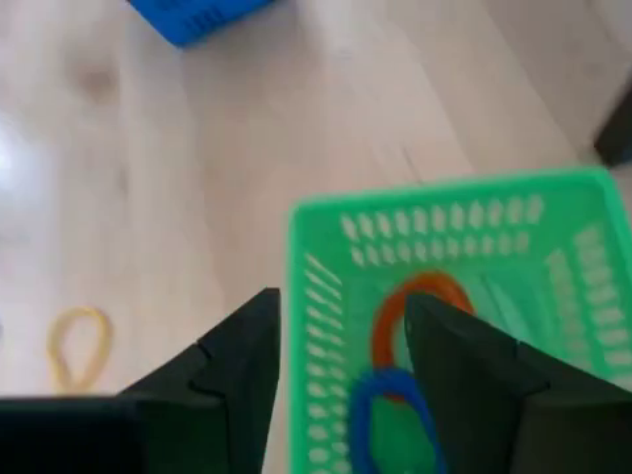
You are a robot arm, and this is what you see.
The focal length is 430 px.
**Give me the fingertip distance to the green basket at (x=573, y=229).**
10.2 cm.

